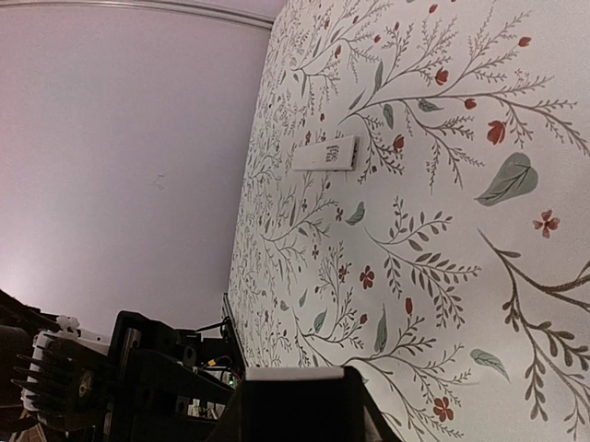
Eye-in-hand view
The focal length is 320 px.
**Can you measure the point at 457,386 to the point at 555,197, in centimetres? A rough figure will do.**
approximately 10 cm

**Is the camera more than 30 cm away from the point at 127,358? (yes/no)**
no

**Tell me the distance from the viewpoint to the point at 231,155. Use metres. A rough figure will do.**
approximately 0.76 m

